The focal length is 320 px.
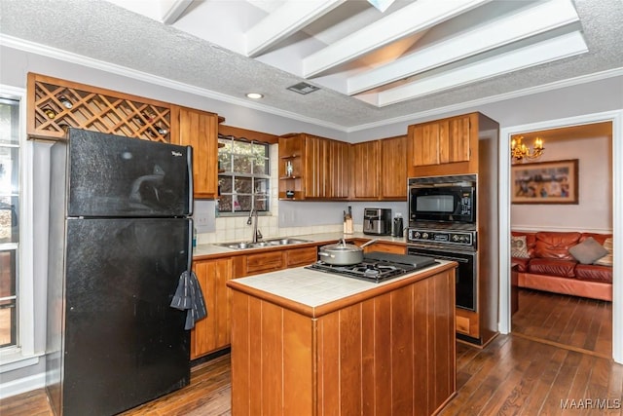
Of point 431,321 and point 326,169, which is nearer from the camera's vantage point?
point 431,321

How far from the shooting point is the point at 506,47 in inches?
104

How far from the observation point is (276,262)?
10.6ft

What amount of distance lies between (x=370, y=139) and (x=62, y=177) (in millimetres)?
3701

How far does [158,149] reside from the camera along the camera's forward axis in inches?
86.8

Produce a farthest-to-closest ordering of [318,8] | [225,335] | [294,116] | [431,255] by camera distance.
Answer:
[294,116]
[431,255]
[225,335]
[318,8]

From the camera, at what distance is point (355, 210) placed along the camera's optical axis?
490 centimetres

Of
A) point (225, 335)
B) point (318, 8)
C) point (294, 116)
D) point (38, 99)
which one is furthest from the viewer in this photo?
point (294, 116)

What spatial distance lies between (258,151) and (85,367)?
2759 mm

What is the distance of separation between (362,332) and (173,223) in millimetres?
1511

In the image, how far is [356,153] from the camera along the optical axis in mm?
4562

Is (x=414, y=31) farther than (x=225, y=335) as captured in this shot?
No

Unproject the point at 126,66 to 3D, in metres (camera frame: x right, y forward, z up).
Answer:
(-1.56, 2.70, 1.19)

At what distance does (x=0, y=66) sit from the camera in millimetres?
2223

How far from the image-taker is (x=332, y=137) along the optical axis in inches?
187

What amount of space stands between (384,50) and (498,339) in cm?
302

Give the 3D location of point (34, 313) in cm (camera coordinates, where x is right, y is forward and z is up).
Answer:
(-202, 235, -77)

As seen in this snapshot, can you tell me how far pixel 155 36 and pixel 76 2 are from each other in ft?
1.51

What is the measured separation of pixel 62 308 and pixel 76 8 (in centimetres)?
177

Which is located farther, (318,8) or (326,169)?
(326,169)

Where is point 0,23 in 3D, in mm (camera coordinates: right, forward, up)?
(-1992, 2061, 1178)

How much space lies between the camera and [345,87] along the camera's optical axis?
3.31 metres

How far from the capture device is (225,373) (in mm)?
2596
